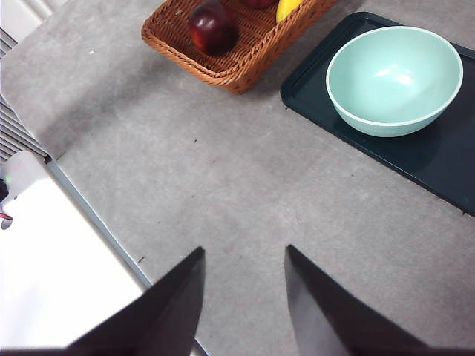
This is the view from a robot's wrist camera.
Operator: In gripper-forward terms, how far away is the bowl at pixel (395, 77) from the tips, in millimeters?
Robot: 284 mm.
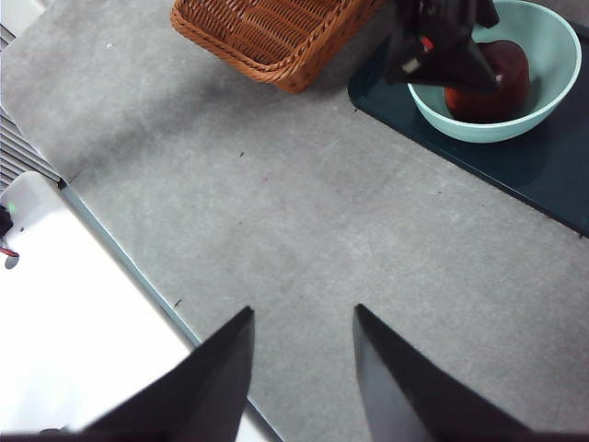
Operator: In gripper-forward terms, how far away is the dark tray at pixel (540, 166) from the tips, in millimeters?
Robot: 213 mm.
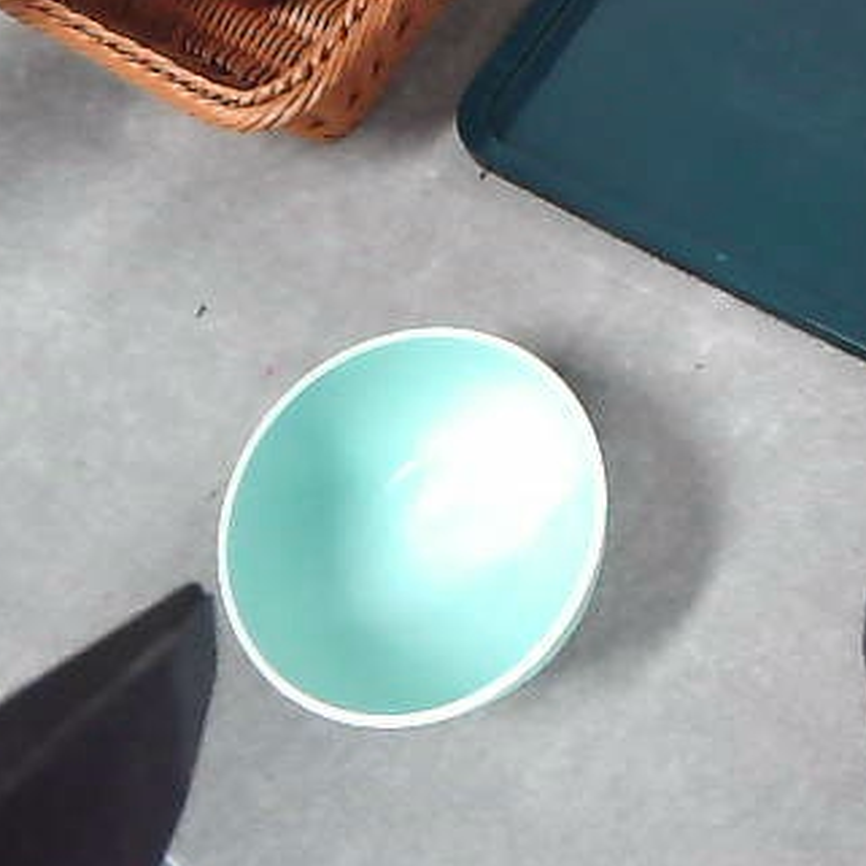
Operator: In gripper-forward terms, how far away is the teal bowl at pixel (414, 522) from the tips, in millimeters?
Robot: 257 mm.
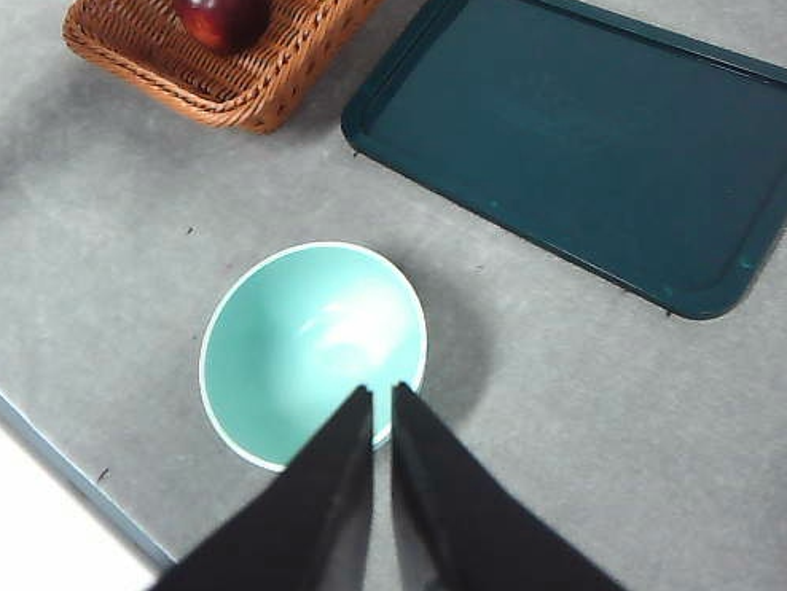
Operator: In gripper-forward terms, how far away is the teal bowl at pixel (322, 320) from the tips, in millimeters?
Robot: 267 mm.
